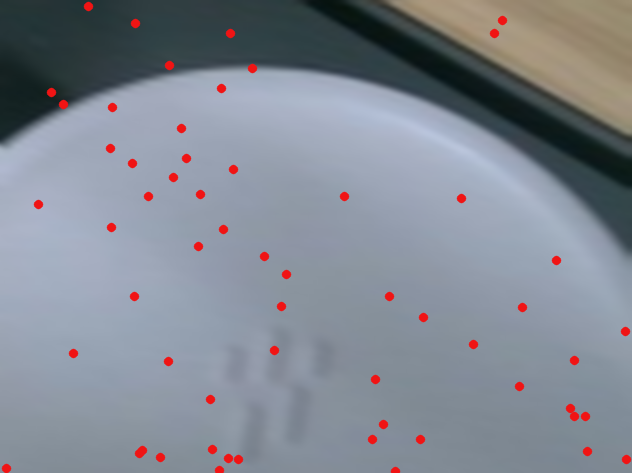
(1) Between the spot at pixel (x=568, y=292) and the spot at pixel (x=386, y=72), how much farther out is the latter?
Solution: Approximately 19.4 cm.
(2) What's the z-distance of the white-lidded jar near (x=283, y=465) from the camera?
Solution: Approximately 6.0 cm.
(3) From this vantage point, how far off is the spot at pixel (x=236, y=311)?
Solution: Approximately 6.4 cm.
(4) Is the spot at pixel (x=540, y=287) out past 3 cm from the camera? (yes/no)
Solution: Yes.
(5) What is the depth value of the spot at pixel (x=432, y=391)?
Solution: Approximately 6.3 cm.
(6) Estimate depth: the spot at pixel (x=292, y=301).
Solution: Approximately 6.5 cm.
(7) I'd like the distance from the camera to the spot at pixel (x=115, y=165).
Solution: Approximately 6.9 cm.
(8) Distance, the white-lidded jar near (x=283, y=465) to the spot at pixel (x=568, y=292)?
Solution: Approximately 2.2 cm.
